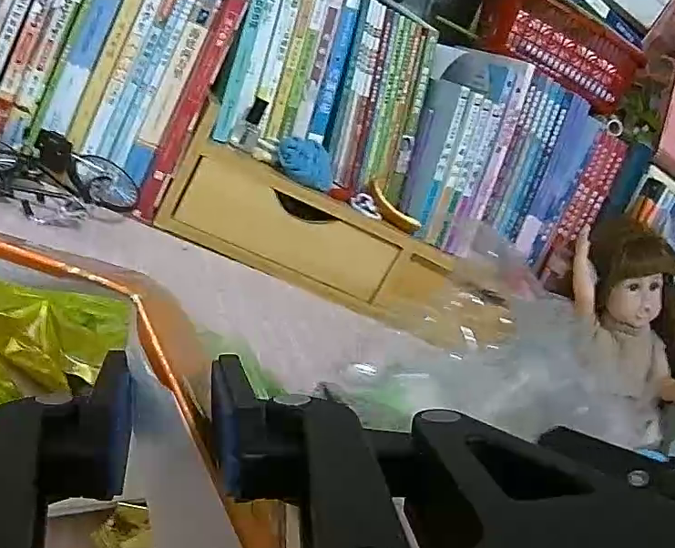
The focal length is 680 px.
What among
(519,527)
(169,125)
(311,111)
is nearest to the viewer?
(519,527)

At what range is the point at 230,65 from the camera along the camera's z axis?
63.7 cm

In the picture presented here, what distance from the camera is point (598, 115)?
0.786 metres

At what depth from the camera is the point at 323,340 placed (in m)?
0.575

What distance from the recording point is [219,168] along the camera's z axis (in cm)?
63.7

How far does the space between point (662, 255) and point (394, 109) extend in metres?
0.341

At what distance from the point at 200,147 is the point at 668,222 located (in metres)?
0.557

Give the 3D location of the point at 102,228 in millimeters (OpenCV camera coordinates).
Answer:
(-194, -37, 542)

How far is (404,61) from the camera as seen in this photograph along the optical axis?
0.714m

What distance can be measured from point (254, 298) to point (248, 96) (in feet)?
0.699

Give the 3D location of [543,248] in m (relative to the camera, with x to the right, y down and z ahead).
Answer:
(0.256, -0.026, 0.818)

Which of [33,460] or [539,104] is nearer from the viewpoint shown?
[33,460]

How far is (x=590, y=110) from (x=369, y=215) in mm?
321

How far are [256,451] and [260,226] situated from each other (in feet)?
1.874

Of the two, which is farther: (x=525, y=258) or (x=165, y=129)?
(x=525, y=258)

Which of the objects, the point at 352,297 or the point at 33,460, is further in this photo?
the point at 352,297

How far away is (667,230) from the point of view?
2.504ft

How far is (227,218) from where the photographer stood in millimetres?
650

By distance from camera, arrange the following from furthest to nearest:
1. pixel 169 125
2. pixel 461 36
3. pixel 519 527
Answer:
pixel 461 36, pixel 169 125, pixel 519 527

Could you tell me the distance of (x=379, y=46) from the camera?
2.297 ft

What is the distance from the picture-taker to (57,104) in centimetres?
60.8

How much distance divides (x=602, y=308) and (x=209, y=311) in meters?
0.444

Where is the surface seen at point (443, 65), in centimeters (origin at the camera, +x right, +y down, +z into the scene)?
(12.1, -22.1, 71.5)
